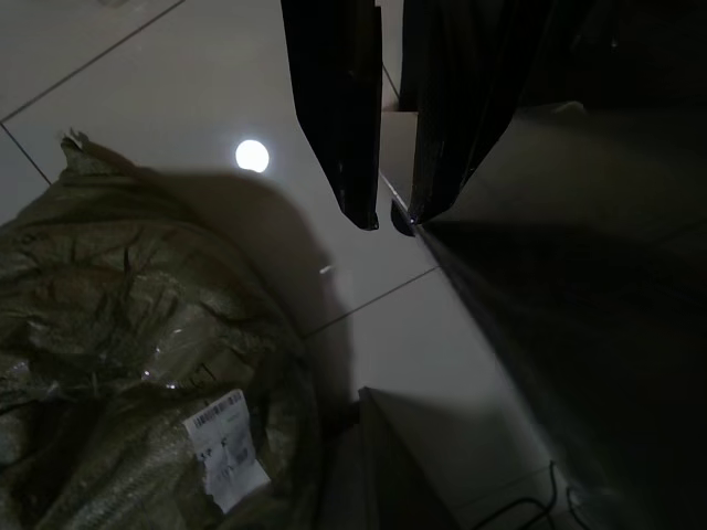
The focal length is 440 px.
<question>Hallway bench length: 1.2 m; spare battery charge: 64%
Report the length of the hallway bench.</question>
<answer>1.2 m</answer>
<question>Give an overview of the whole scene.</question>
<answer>Two dark gripper fingers reach down from the top over a dimly lit floor of pale, glossy tiles. A bulky olive woven sack with a white barcode label fills the lower left, while the right side is mostly in darkness. Some thin black cable lies near the bottom edge.</answer>
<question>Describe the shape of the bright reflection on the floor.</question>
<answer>Roughly round</answer>
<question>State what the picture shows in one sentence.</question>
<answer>The picture shows a dark gripper above a pale tiled floor in dim light, with a large olive woven sack lying to the left.</answer>
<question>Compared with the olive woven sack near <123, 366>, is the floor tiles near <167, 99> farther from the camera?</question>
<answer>yes</answer>
